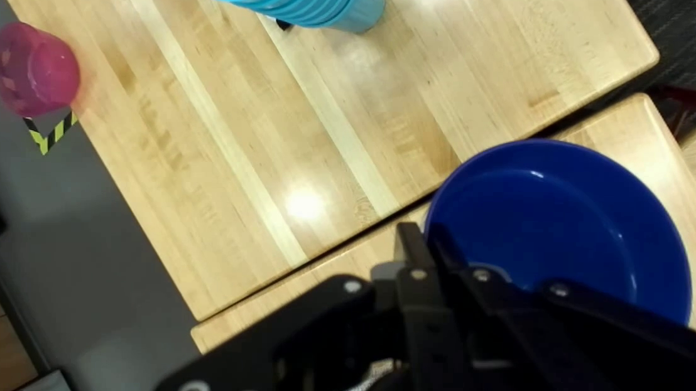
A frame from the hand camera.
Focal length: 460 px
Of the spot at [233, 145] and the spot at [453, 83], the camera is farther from the spot at [233, 145].
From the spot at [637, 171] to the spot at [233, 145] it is 0.419 metres.
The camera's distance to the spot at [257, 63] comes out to 0.521 metres.
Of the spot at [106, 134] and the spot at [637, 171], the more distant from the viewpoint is the spot at [106, 134].
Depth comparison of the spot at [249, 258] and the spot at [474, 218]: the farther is the spot at [249, 258].
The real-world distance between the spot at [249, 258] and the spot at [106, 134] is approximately 0.263 metres.
